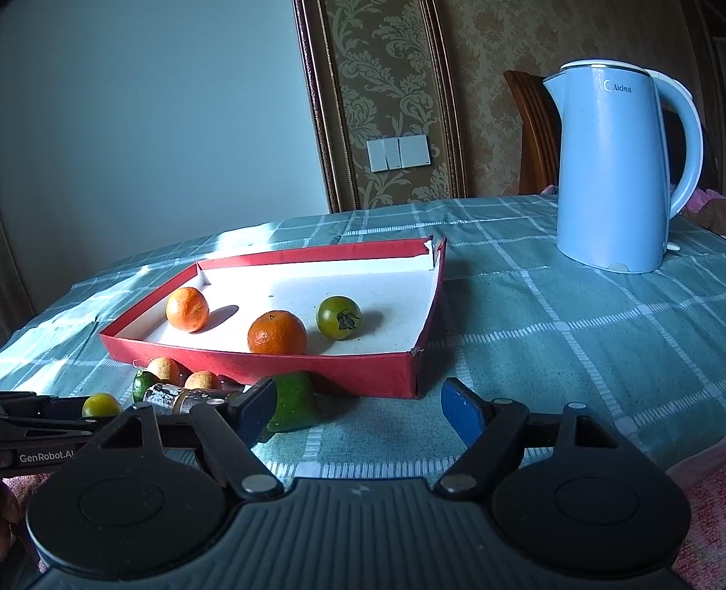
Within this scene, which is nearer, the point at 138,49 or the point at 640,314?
the point at 640,314

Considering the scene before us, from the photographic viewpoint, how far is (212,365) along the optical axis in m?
0.226

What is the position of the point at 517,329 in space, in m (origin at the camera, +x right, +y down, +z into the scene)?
(0.120, 0.021, 0.238)

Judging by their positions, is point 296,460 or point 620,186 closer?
point 296,460

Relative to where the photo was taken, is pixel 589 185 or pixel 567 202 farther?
pixel 567 202

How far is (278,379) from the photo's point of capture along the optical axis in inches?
7.32

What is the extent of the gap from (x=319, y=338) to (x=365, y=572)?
0.240 metres

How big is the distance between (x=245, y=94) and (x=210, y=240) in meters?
0.443

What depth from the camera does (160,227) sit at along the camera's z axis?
2.969 feet

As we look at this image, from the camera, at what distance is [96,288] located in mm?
568

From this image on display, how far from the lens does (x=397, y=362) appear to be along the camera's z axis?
0.599ft

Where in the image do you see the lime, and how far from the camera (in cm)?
(292, 402), 17.6 cm

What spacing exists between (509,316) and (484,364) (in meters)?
0.065

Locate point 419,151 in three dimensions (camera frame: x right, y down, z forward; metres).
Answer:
(0.169, -0.421, 0.878)

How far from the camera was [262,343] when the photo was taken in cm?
23.1

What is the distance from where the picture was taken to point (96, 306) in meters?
0.463

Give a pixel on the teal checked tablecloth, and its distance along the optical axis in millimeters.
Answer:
(544, 326), 233 millimeters

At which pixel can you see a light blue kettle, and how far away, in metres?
(616, 172), 0.257 metres

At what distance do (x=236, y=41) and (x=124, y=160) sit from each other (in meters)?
0.490

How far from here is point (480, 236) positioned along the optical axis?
438mm
